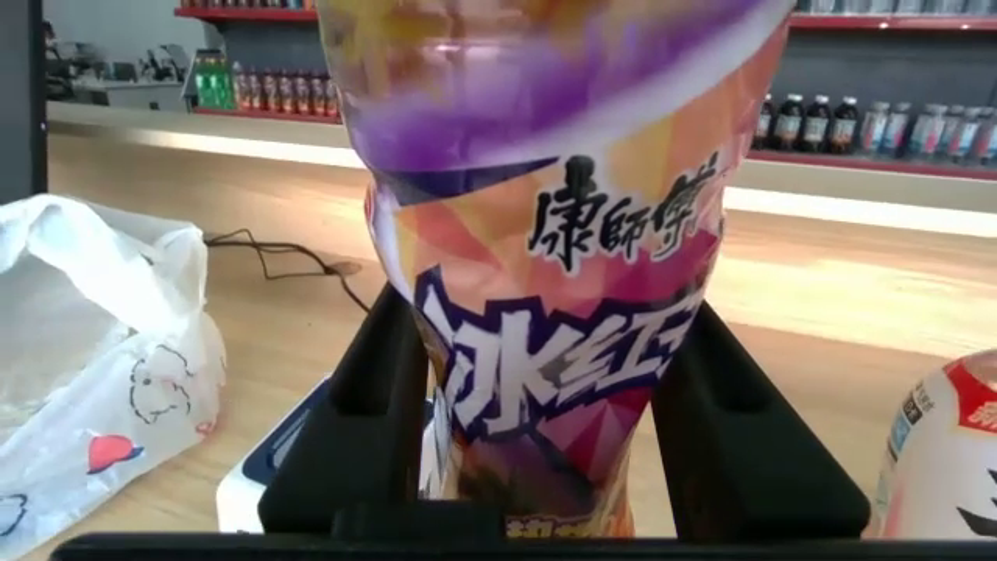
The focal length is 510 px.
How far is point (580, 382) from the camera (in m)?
0.081
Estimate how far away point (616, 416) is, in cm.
8.9
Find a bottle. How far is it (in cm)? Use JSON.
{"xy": [846, 114], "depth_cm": 151.3}
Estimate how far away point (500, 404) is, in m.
0.084
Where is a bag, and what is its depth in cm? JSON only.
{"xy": [116, 435], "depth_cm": 31.2}
